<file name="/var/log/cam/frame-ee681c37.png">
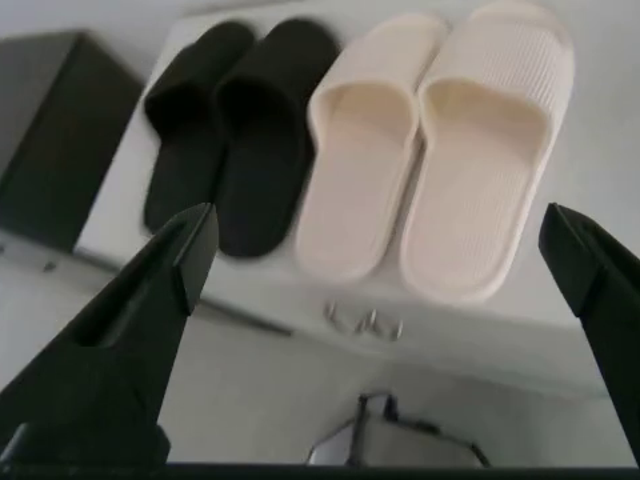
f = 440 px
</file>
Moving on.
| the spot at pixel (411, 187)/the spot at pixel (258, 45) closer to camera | the spot at pixel (411, 187) |
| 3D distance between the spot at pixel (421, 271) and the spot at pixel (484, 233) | 5 cm |
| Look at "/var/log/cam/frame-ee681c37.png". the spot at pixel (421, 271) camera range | 32 cm |
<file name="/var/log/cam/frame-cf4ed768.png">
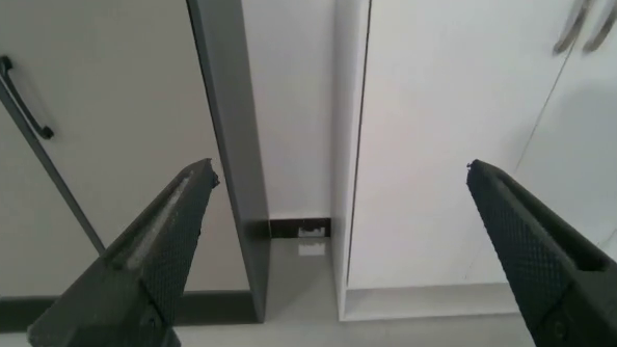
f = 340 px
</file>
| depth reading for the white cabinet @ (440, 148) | 52 cm |
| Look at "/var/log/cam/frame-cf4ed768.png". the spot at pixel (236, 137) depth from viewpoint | 59 cm |
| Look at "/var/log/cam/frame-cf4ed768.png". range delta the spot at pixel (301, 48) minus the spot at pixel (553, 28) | 30 cm |
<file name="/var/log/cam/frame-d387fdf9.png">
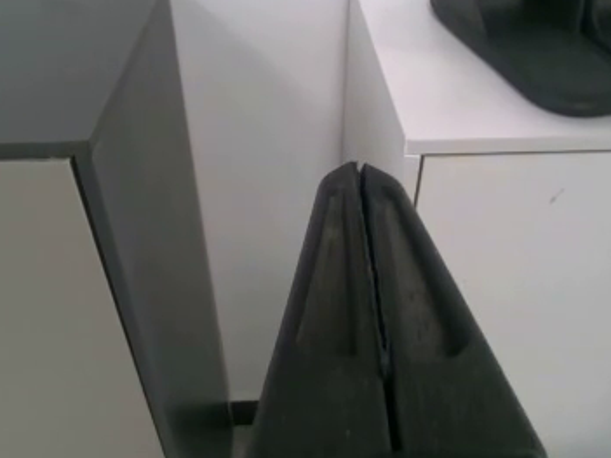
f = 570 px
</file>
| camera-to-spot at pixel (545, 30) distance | 44 cm |
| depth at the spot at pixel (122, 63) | 44 cm |
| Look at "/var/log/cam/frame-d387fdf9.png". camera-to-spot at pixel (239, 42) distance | 64 cm |
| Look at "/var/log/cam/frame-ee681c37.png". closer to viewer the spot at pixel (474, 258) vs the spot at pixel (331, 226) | the spot at pixel (474, 258) |
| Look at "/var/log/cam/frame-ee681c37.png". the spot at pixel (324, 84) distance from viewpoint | 34 cm |
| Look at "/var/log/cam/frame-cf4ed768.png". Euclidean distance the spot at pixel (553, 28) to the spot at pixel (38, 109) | 67 cm |
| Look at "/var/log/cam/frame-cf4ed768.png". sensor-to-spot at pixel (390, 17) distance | 41 cm |
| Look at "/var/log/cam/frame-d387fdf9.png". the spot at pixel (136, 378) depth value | 49 cm |
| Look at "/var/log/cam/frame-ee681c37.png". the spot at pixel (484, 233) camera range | 31 cm |
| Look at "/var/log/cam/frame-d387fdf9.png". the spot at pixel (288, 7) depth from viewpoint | 62 cm |
